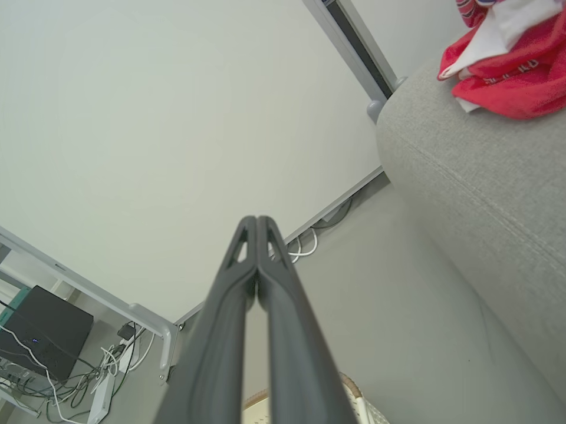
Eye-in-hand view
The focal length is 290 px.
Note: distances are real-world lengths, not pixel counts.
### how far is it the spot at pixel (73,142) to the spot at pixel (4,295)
The distance from the spot at pixel (73,142) to the spot at pixel (4,295) is 202.9cm.

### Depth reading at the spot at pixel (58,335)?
The distance between the lens and the spot at pixel (58,335) is 174.0cm.

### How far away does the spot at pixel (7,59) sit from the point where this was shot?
From the lens, the spot at pixel (7,59) is about 54.9cm away.

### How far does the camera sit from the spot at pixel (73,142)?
From the viewpoint of this photo, the spot at pixel (73,142) is 65.8cm away.

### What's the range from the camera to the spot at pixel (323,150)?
Relative to the camera, the spot at pixel (323,150) sits at a depth of 76.8cm.

